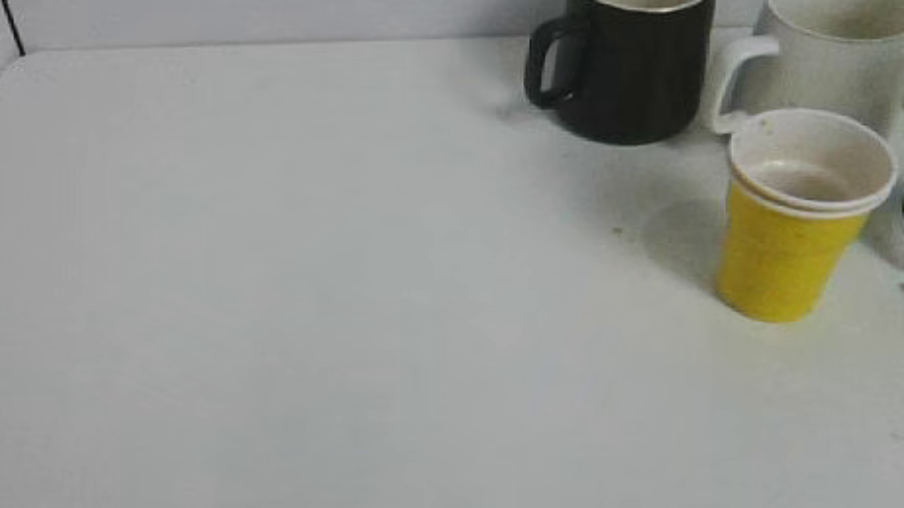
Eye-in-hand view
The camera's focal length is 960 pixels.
Input: How wide must the gripper open to fit around the cup (meters)?
Output: 0.066
Input: Tell me how far into the scene the cup sits, measured from the camera. (in meters)
Output: 0.426
